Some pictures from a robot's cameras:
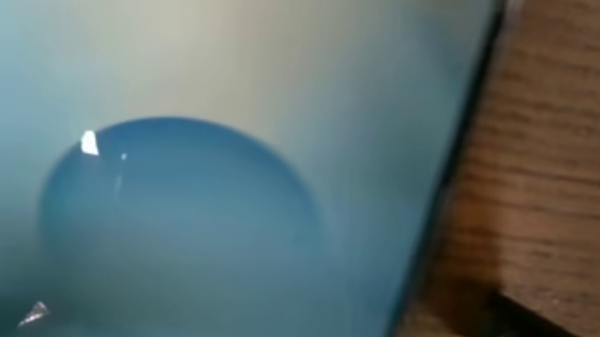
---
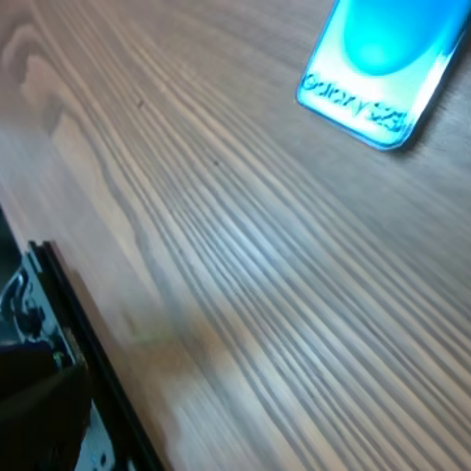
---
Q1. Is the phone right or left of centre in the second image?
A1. right

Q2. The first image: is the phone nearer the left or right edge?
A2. left

